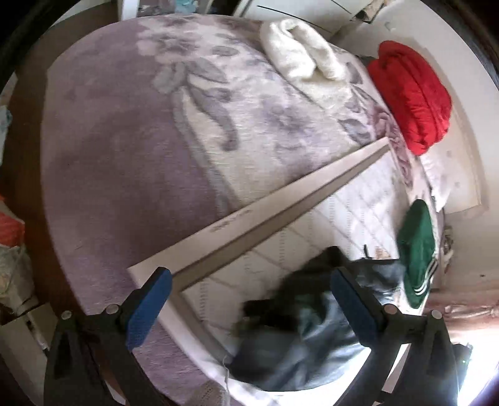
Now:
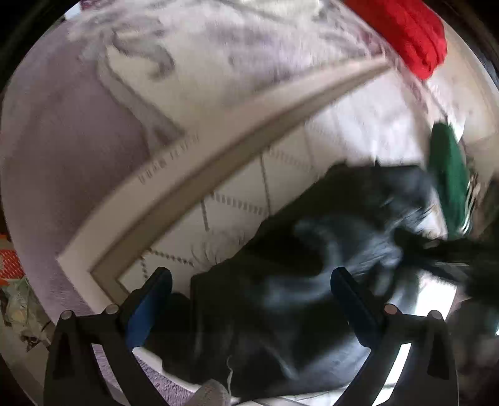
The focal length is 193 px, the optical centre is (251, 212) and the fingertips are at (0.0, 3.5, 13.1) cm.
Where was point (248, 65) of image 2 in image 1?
[287, 154]
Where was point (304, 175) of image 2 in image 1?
[305, 247]
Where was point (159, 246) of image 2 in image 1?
[215, 276]
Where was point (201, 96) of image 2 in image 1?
[255, 176]
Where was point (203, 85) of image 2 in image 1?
[257, 165]
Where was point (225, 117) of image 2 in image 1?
[268, 198]
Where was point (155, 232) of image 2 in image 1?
[215, 267]
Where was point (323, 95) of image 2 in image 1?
[329, 185]
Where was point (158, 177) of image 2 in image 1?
[221, 231]
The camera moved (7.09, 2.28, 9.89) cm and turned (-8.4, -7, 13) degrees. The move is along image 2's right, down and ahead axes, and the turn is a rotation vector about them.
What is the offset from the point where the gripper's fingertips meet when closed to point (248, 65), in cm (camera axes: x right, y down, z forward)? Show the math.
Same point in image 1: (287, 154)
Lens distortion: too large to triangulate
Estimated depth ≈ 18.4 cm
Right of the camera ≈ -0.3 cm
Down from the camera ≈ -17.9 cm
Offset = (right, down, depth) − fingertips = (-0.3, -17.9, 18.4) − (0.0, 3.5, 13.1) = (-0.3, -21.4, 5.3) cm
Between the fingers? no
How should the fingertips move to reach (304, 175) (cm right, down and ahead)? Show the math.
Same point in image 1: (305, 247)
Lens distortion: small
Without the rotation = (305, 247) rotated by (8.4, 7, -13) degrees = (334, 203)
Disparity in x = 334 − 304 = 30 px
Pixels from centre = 334 − 251 = 83 px
Depth = (focal length × move right − pixels from centre × move ahead) ÷ disparity = (193 × 7.09 − 83 × 9.89) ÷ 30 = (1368.37 − 820.87) ÷ 30 = 547.5 ÷ 30 = 18.2 cm
Right of the camera ≈ 5.2 cm
Down from the camera ≈ -3.6 cm
Offset = (right, down, depth) − fingertips = (5.2, -3.6, 18.2) − (0.0, 3.5, 13.1) = (5.2, -7.1, 5.1) cm
Between the fingers? no
